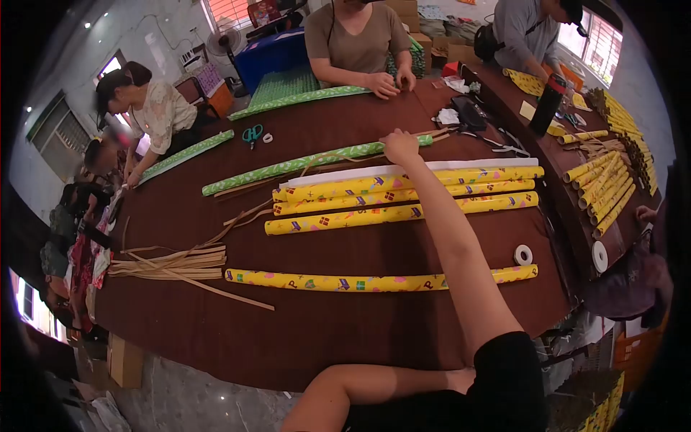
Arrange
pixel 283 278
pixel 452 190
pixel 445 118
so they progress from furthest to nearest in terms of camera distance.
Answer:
pixel 445 118, pixel 452 190, pixel 283 278

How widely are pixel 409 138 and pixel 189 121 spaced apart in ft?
3.359

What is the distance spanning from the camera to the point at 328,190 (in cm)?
48.2

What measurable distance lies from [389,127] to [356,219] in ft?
1.137

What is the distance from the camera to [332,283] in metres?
0.405

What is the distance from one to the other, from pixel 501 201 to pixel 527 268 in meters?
0.175

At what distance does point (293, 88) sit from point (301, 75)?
24.4 cm

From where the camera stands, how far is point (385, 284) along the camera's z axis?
390mm

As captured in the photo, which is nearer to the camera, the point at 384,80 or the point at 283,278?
the point at 283,278

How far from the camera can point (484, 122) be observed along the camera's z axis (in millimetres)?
596

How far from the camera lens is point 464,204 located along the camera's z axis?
44.6 cm

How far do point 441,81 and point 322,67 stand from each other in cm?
49.9

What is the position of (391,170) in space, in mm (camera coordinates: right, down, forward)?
(103, -103, 478)

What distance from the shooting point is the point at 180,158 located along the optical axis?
2.385 ft

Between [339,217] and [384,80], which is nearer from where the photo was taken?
[339,217]

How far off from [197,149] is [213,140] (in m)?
0.089

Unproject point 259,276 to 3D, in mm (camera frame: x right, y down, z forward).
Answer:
(-179, 125, 426)

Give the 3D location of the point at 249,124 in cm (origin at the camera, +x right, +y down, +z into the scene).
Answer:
(-37.5, -35.9, 75.3)

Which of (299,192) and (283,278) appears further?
(299,192)

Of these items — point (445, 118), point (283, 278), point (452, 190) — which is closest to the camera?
point (283, 278)

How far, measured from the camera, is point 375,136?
619mm

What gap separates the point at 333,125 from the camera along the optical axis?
0.667 m

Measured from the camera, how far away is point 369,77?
2.244 feet
